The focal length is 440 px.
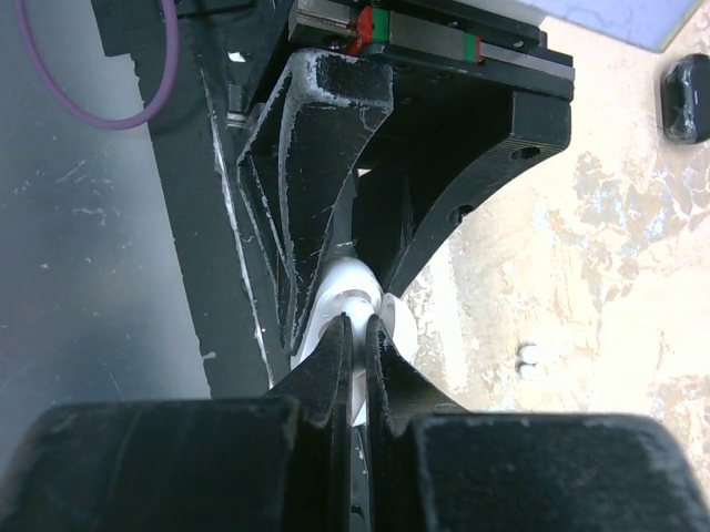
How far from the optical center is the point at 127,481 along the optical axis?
0.030 meters

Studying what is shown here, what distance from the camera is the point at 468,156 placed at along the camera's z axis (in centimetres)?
12.1

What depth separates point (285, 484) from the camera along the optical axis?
0.035 m

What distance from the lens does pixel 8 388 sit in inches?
13.49

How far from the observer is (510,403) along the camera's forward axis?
0.376 meters

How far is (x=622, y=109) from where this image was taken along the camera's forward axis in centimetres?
34.9

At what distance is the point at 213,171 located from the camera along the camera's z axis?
13.03 inches

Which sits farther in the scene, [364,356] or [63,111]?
[63,111]

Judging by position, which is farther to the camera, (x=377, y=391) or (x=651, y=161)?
(x=651, y=161)

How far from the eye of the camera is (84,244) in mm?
332

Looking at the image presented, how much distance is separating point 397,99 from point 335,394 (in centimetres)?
7.7

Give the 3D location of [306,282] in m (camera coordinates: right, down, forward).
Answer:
(-0.019, 0.003, 0.148)

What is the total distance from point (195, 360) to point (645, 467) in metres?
0.359

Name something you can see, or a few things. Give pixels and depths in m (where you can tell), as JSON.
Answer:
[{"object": "earbud", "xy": [357, 384]}, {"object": "case", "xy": [345, 279], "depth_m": 0.151}]

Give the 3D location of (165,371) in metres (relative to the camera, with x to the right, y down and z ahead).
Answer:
(-0.159, 0.080, 0.348)

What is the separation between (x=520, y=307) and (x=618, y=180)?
0.131 metres

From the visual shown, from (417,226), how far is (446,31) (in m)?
0.060

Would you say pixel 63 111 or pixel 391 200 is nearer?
pixel 391 200
